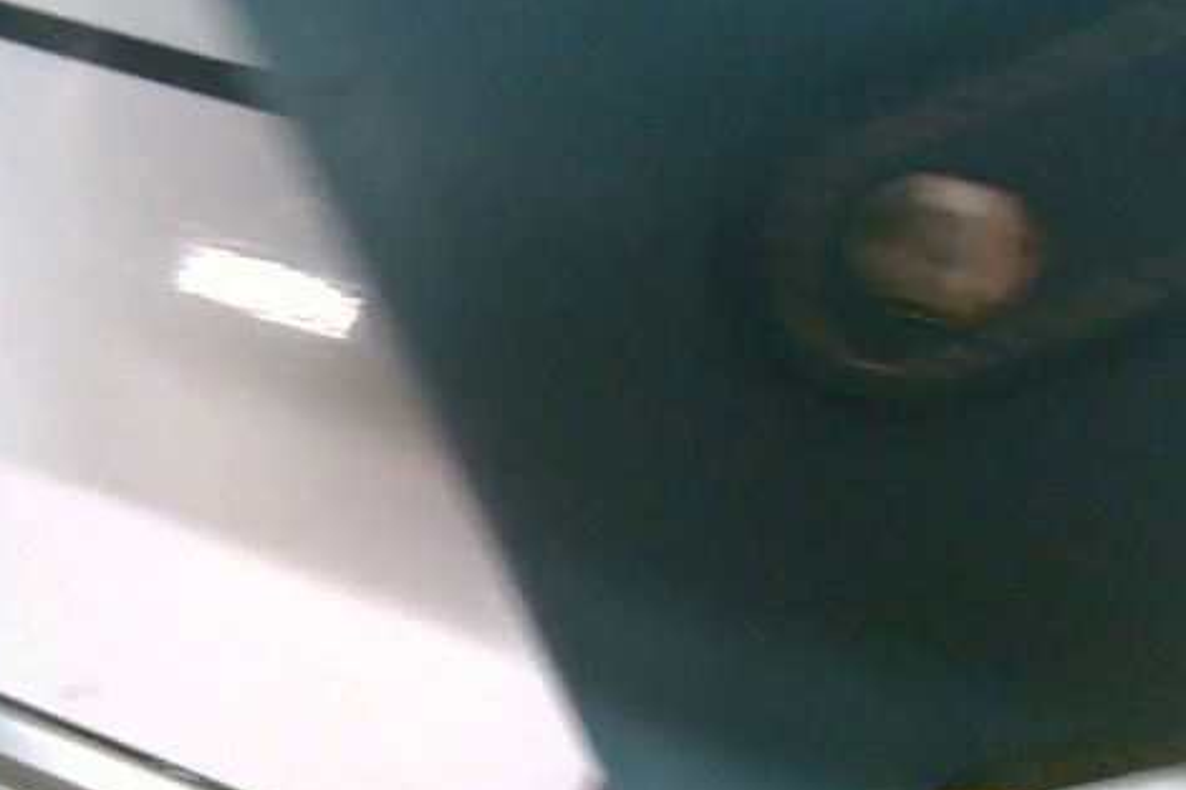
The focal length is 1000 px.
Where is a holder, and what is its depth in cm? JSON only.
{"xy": [791, 379], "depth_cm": 9.4}
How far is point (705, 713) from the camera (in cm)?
11.1
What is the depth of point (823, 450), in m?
0.10
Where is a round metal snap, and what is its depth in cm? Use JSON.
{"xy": [942, 251], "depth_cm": 8.6}
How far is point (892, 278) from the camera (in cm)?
8.8
